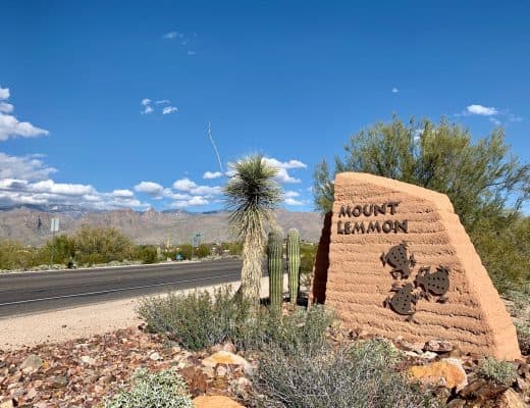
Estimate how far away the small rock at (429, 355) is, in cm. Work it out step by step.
Endpoints: (421, 354), (436, 356)
True size ≈ 24.6 cm
Size in pixels = √((436 − 421)² + (356 − 354)²) = 15 px
Focal length ≈ 440 px
Depth = focal length × true size / size in pixels = 440 × 24.6 / 15 = 721.6 cm
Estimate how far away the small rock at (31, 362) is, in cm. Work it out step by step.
Endpoints: (22, 362), (42, 362)
True size ≈ 29.0 cm
Size in pixels = 42 − 22 = 20 px
Depth = focal length × true size / size in pixels = 440 × 29.0 / 20 = 638.0 cm
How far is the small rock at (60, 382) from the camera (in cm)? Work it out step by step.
Endpoints: (51, 381), (68, 381)
True size ≈ 21.5 cm
Size in pixels = 68 − 51 = 17 px
Depth = focal length × true size / size in pixels = 440 × 21.5 / 17 = 556.5 cm
